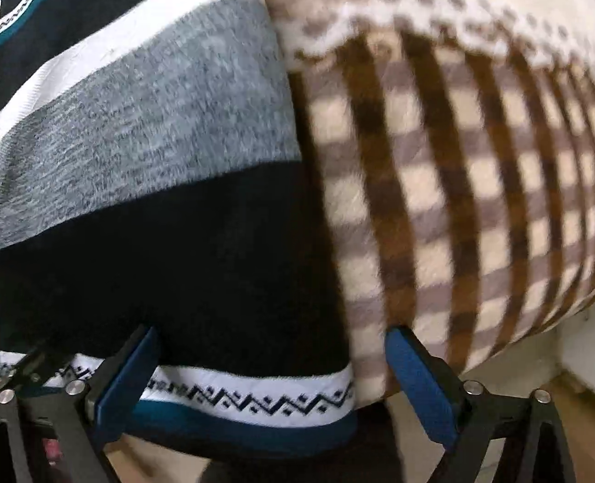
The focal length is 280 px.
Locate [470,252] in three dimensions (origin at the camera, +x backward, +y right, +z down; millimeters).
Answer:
(-105, 74, 4)

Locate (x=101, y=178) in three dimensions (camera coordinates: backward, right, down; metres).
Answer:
(-0.101, -0.085, -0.029)

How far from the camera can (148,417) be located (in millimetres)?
109

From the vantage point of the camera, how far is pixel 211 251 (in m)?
0.100

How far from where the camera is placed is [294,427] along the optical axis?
103 mm

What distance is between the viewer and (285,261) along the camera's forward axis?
0.324ft

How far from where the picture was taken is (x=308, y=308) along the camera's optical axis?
10.1 centimetres

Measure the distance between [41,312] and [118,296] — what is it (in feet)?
0.224

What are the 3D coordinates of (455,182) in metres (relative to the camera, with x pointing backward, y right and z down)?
(-0.101, 0.064, -0.024)

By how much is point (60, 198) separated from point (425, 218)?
6.59 inches

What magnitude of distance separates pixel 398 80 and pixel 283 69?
0.046 meters

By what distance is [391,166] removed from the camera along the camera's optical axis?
0.101 m

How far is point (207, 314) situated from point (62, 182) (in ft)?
0.328

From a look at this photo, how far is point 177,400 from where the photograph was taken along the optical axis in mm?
111

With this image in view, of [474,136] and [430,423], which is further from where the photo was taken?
[474,136]

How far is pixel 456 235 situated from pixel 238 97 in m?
0.100

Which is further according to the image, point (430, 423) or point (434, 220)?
point (434, 220)

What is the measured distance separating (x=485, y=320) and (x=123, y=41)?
0.220 metres

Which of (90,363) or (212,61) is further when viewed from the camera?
(90,363)

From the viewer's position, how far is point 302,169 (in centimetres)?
9.7

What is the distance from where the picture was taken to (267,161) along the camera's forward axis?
3.76 inches
